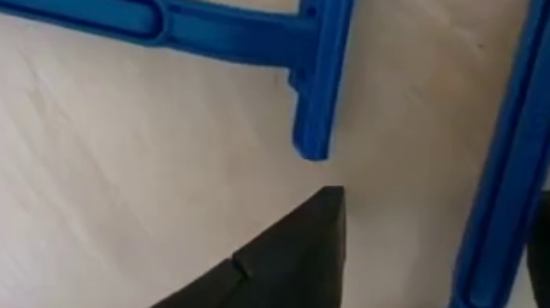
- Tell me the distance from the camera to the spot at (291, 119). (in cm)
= 10.7
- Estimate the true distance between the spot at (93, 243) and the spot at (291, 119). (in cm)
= 5.3
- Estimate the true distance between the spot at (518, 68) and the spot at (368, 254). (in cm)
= 4.7
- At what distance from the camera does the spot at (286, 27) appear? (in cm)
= 9.6
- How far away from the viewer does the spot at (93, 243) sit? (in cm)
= 13.1
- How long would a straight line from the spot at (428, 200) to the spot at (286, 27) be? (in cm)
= 4.1
